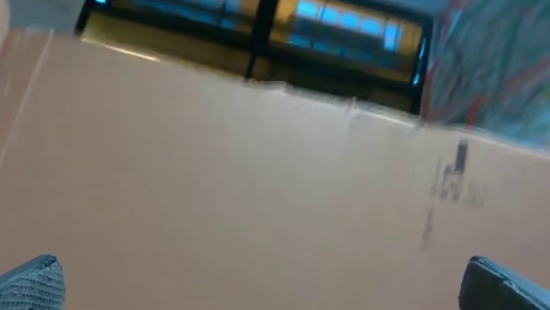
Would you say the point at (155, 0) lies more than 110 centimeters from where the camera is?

yes

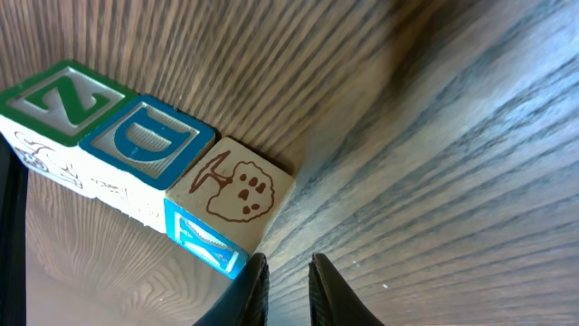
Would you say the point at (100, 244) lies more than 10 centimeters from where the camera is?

yes

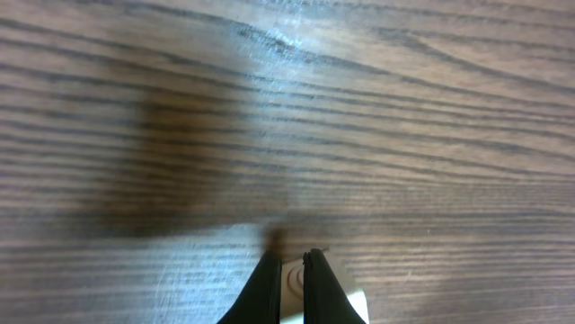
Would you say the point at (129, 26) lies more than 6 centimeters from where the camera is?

yes

